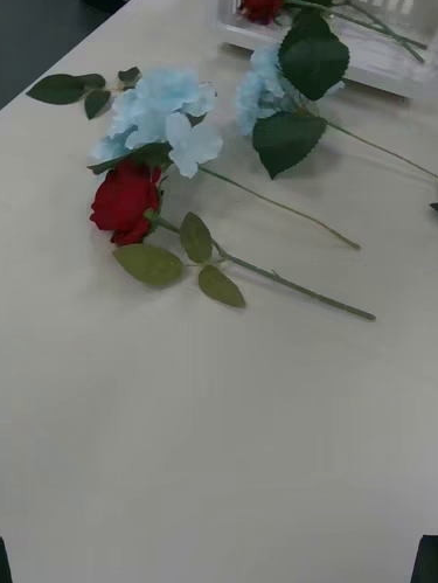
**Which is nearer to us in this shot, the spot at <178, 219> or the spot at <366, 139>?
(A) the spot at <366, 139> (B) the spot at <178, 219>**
(B)

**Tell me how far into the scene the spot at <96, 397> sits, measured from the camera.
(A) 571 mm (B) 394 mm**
(B)

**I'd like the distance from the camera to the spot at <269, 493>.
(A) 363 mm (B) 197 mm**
(A)

